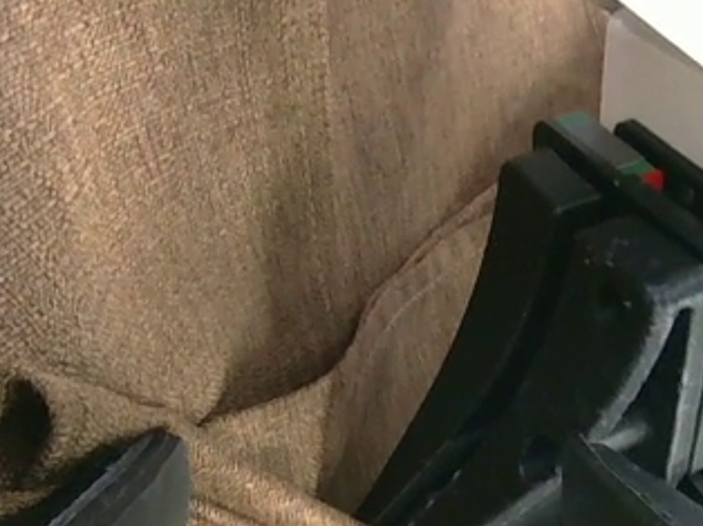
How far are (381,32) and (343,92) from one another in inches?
0.90

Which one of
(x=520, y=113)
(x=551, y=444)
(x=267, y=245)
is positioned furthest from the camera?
(x=520, y=113)

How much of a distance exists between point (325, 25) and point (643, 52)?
0.208 feet

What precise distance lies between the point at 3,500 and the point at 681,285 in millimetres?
105

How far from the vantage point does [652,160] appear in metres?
0.16

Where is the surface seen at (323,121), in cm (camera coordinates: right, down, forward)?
(-0.6, -2.9, 18.8)

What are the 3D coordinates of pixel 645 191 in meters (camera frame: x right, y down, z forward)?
(0.051, -0.012, 0.151)

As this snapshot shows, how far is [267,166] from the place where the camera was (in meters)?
0.18

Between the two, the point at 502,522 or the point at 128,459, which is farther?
the point at 502,522

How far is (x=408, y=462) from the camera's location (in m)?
0.18

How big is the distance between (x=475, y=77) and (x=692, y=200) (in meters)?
0.10

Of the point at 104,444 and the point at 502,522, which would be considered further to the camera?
the point at 502,522

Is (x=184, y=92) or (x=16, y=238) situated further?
(x=184, y=92)

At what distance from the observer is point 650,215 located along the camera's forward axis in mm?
147

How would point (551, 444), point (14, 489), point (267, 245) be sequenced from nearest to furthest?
point (14, 489) < point (551, 444) < point (267, 245)

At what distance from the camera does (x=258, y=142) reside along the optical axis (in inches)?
6.92

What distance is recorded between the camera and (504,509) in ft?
0.52

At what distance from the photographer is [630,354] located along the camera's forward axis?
137 mm

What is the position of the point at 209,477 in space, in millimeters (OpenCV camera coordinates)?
(-26, 39, 156)

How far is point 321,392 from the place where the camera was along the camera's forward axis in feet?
0.60

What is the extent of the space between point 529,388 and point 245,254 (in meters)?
0.06

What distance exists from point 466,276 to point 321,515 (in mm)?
71

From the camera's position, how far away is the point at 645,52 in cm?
16.0
